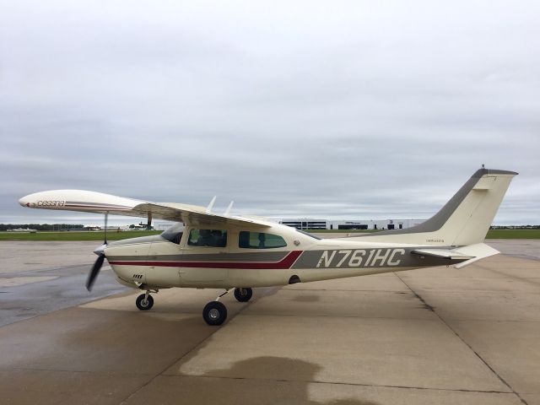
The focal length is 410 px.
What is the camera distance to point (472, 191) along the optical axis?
9.20 metres

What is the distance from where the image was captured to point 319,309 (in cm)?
987

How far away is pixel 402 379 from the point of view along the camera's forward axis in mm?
5320

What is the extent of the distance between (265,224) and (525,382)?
5.33 metres

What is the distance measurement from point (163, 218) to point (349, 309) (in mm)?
4843

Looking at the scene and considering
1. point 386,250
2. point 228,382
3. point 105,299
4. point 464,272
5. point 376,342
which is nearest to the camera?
point 228,382

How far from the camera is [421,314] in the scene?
9352 millimetres

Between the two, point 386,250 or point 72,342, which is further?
point 386,250

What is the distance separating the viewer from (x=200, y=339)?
7242 mm

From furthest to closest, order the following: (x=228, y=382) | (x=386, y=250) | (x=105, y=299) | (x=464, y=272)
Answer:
(x=464, y=272), (x=105, y=299), (x=386, y=250), (x=228, y=382)

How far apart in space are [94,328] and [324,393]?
5.11m

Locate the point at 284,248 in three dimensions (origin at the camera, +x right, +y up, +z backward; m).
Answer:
(0.32, -1.01, -9.05)

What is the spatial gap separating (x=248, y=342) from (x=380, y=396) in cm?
281

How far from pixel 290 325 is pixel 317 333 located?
2.69 ft

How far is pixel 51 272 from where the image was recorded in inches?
673

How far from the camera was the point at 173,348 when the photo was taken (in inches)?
265

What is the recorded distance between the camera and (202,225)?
9133mm

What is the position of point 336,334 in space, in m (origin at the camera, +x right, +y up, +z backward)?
(1.21, -2.41, -7.54)

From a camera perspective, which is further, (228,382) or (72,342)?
(72,342)

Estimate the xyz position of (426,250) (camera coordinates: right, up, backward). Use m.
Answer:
(3.38, -1.03, -8.91)

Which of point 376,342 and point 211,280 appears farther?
point 211,280

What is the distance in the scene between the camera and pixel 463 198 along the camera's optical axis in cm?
925

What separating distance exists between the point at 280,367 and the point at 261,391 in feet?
2.92
